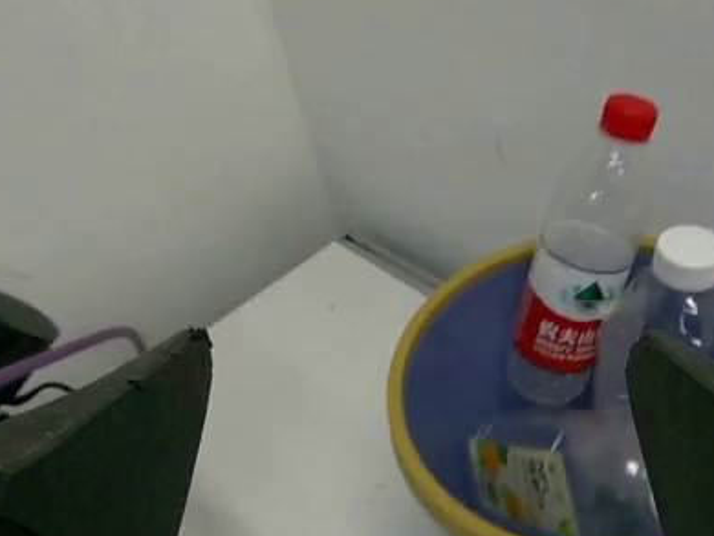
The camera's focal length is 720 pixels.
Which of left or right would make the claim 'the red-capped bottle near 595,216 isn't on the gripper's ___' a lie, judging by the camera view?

Right.

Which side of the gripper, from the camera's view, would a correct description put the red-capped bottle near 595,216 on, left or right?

Right.

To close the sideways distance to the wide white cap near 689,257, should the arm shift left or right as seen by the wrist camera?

Right.

